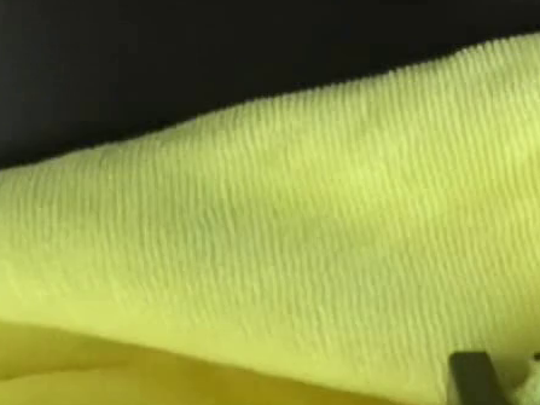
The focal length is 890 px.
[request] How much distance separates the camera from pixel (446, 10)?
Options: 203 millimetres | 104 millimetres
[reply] 203 millimetres
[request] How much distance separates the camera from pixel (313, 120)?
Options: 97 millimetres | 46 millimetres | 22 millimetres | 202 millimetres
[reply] 202 millimetres
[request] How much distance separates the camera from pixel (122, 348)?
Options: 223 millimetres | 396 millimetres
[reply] 223 millimetres
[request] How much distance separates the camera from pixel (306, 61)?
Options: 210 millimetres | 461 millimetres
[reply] 210 millimetres
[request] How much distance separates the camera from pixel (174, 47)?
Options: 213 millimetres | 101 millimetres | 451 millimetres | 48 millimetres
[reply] 213 millimetres
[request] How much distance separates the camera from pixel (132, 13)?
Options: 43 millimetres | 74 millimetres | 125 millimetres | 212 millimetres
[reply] 212 millimetres
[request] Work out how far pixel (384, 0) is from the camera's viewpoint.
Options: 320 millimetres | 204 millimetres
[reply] 204 millimetres
